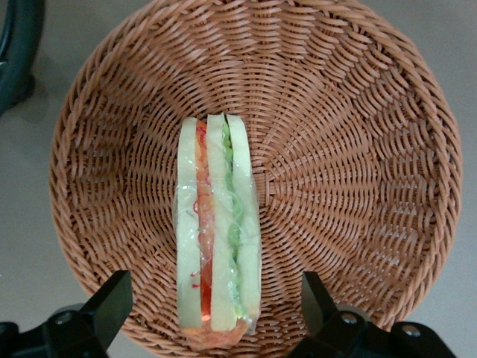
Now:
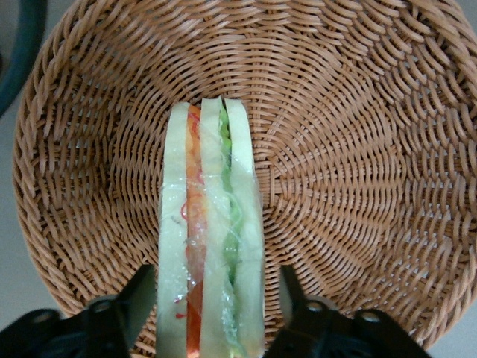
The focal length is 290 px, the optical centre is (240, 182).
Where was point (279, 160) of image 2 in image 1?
[273, 166]
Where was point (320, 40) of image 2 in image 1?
[306, 65]
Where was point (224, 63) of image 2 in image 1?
[226, 85]
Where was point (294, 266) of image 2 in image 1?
[287, 257]
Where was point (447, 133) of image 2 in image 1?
[411, 142]
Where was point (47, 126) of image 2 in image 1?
[78, 138]
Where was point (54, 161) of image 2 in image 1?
[82, 167]
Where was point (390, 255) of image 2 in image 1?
[369, 247]
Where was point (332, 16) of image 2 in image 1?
[315, 47]
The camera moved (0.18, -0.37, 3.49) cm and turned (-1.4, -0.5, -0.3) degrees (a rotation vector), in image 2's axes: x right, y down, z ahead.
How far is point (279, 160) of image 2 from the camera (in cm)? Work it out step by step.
Same point in image 1: (273, 166)
Lens distortion: small
Corrected for the turn = (273, 166) rotated by (1.4, 0.5, 0.3) degrees = (276, 159)
Parallax in x = 276 - 279 = -3 px, too small to triangulate
Depth: about 21.0 cm
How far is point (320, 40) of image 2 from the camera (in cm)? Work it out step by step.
Same point in image 1: (306, 65)
Lens distortion: small
Corrected for the turn = (306, 65) rotated by (1.4, 0.5, 0.3) degrees = (310, 57)
Parallax in y = 57 - 40 = 17 px
Pixels from centre = 57 - 182 = -125 px
Depth = (focal length * move down - pixels from centre * move ahead) / parallax = (290 * (-0.37) - (-125) * 3.49) / 17 = (-107.3 - (-436.25)) / 17 = 328.95 / 17 = 19.3 cm
